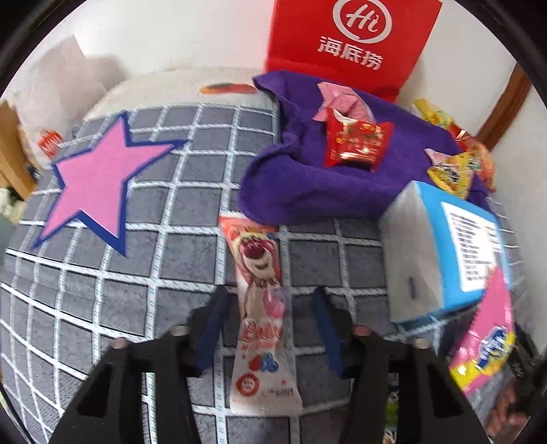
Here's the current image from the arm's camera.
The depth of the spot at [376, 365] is 5.5 cm.
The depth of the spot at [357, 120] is 15.3 cm.
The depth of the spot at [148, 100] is 20.9 cm.
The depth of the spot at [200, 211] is 14.3 cm.
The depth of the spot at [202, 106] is 20.0 cm.
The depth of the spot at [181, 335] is 7.2 cm.
